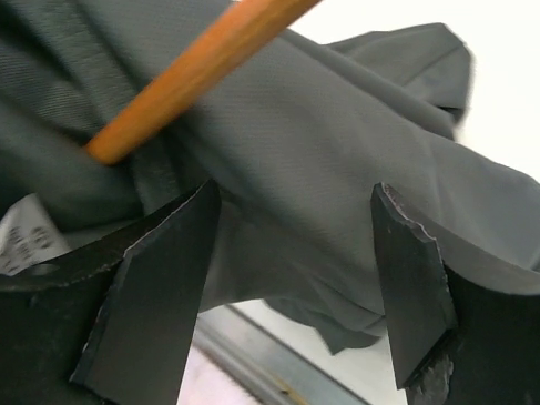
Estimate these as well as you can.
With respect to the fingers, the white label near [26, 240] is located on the left.
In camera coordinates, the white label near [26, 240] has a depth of 111 mm.
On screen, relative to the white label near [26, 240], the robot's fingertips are higher.
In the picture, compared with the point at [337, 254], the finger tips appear higher.
